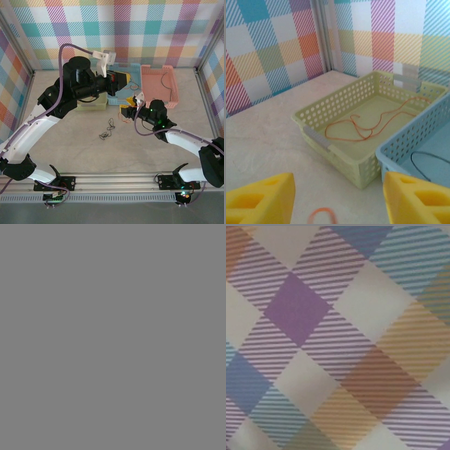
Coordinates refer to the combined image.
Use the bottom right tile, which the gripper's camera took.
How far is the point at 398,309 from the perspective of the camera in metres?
0.651

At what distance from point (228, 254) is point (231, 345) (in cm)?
15.6

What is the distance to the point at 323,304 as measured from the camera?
687mm

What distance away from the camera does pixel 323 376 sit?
2.324 ft

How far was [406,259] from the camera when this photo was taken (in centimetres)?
63.5

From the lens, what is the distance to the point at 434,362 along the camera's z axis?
648mm

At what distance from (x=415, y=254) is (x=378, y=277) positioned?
0.192 ft

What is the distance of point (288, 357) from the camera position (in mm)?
725

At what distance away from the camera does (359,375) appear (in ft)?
2.256

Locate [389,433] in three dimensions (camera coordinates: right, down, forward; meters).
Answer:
(0.080, 0.150, 0.689)

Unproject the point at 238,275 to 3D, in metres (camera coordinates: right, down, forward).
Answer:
(-0.169, -0.105, 0.728)

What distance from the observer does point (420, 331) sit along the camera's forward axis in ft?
2.121

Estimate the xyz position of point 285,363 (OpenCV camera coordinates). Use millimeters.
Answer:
(-89, 43, 728)

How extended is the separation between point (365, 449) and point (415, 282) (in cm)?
27.4

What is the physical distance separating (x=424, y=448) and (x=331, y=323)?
0.239 m

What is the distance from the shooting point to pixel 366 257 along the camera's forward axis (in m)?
0.653

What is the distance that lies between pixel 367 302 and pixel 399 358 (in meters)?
0.095
